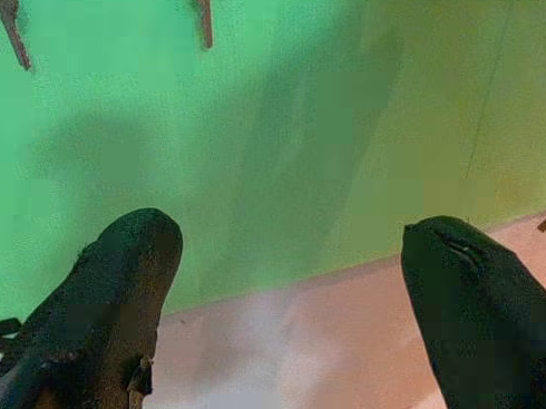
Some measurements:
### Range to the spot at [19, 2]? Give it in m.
0.197 m

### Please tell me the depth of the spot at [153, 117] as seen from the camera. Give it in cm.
25.1 cm

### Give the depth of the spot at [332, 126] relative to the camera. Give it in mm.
301 mm

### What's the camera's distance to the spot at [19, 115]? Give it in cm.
22.3 cm

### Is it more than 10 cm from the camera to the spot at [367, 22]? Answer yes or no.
yes

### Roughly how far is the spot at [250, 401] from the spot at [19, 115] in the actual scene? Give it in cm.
35.3 cm

